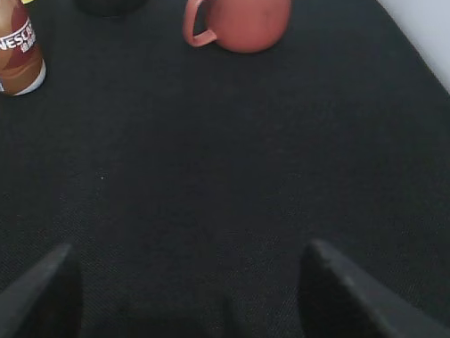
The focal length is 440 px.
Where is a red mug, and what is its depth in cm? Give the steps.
Position in the image: (244, 16)
Edge pixels: (184, 19), (289, 19)
Size in pixels = 289 - 184 = 105 px
Real size ~ 9.5 cm
Distance from the camera = focal length * real size / size in pixels = 440 * 9.5 / 105 = 39.8 cm
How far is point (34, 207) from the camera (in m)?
0.296
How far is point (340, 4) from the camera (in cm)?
44.5
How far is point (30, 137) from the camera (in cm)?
33.5
